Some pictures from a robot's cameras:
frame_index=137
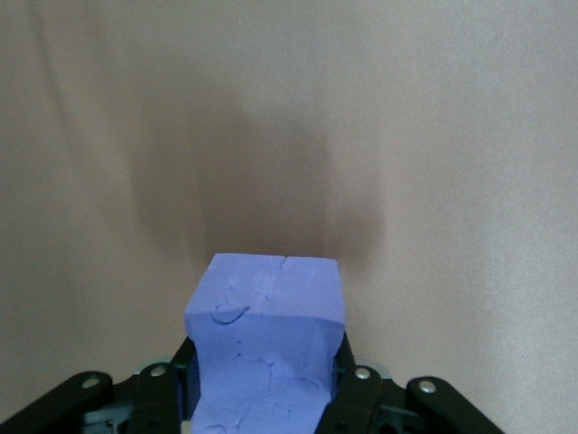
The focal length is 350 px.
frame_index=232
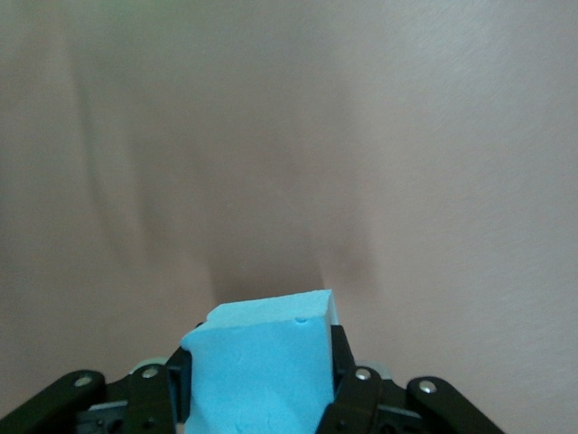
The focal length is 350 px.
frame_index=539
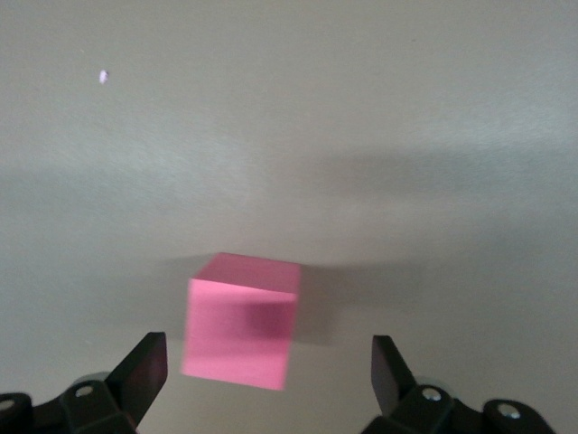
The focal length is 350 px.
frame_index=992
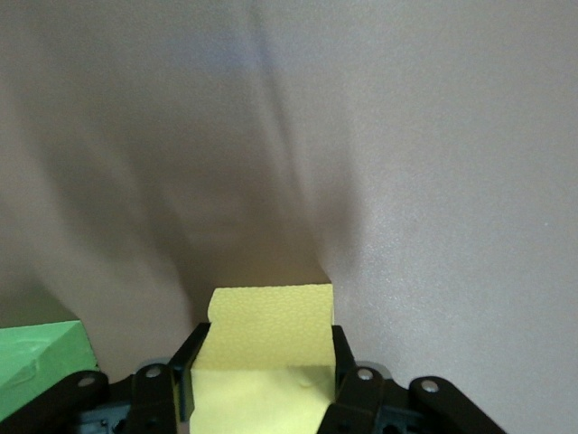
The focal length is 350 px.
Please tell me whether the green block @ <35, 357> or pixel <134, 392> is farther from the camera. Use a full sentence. Seen from the camera, of the green block @ <35, 357> and pixel <134, 392> the further one is the green block @ <35, 357>.
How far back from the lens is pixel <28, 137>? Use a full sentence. From the lens, pixel <28, 137> is about 0.159m away.
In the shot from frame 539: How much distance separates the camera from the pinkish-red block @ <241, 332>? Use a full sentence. The distance from the camera to the pinkish-red block @ <241, 332> comes out to 0.199m.
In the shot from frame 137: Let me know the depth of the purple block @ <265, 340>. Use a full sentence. Measured from the camera, the purple block @ <265, 340> is 0.124m away.
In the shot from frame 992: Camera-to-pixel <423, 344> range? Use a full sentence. The camera is separated from pixel <423, 344> by 0.183m.
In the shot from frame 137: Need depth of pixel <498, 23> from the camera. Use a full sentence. Pixel <498, 23> has a depth from the camera of 0.162m.
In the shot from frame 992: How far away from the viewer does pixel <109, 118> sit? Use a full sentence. Pixel <109, 118> sits 0.155m from the camera.
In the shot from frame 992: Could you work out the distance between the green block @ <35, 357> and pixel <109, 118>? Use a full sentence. Pixel <109, 118> lies at a distance from the green block @ <35, 357> of about 0.113m.
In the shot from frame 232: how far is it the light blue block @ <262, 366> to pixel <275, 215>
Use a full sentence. The 3D distance between the light blue block @ <262, 366> and pixel <275, 215> comes to 0.121m.
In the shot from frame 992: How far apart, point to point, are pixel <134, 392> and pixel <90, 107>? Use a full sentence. A straight line from pixel <134, 392> to pixel <90, 107> would be 0.121m long.
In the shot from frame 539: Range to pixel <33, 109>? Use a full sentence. Relative to the camera, pixel <33, 109> sits at a depth of 0.244m.
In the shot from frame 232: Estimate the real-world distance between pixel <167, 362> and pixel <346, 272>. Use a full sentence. The distance from pixel <167, 362> to pixel <346, 272> is 0.119m.
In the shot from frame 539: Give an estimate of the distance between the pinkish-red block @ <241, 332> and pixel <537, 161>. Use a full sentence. Pixel <537, 161> lies at a distance from the pinkish-red block @ <241, 332> of about 0.224m.
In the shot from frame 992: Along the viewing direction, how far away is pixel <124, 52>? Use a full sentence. Along the camera's viewing axis, pixel <124, 52> is 0.146m out.
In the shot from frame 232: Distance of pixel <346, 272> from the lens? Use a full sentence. The distance from the camera to pixel <346, 272> is 0.212m.
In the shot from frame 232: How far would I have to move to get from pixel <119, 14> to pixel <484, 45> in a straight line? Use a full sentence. The distance separating pixel <119, 14> and pixel <484, 45> is roughly 0.249m.
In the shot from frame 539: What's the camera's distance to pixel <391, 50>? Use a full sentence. The camera depth at pixel <391, 50> is 0.229m.
